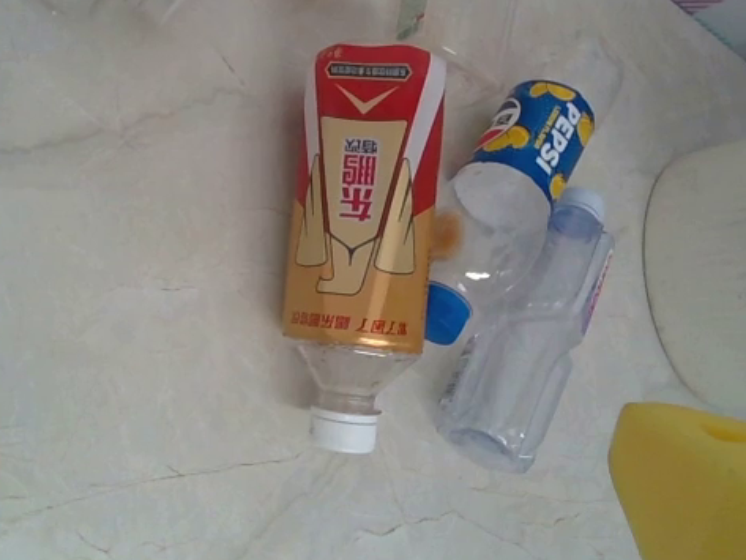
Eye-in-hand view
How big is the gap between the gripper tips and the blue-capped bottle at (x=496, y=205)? 265 millimeters
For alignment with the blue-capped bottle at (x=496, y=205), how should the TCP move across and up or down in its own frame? 107 millimeters to the right, 74 millimeters down
